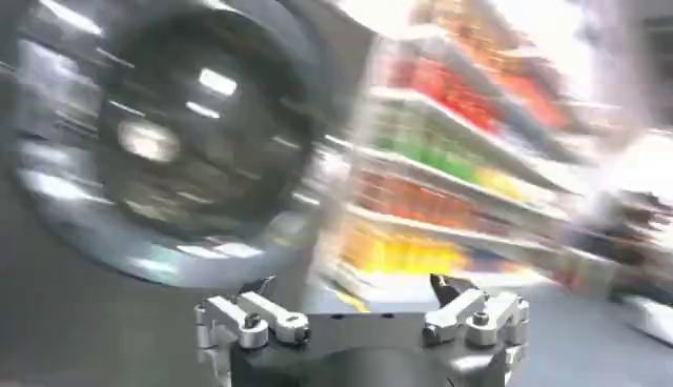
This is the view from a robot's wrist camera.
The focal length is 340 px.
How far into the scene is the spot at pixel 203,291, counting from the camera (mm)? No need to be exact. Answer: 666mm.
